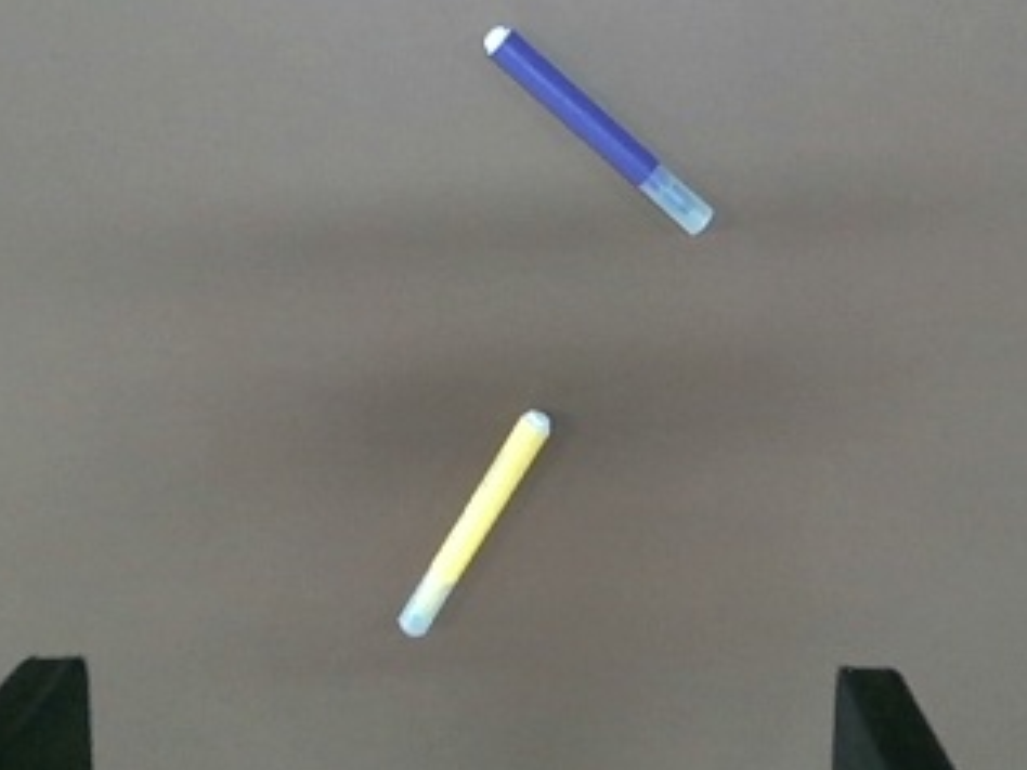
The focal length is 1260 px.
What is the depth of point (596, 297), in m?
0.596
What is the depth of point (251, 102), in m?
0.577
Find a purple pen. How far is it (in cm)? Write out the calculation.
Location: (511, 50)
Edges: (489, 32), (705, 225)
Size in pixels = sqrt((705 - 489)^2 + (225 - 32)^2) = 290 px
Real size ≈ 13.3 cm
Depth = focal length * real size / size in pixels = 1260 * 13.3 / 290 = 57.8 cm
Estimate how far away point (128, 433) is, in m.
0.617
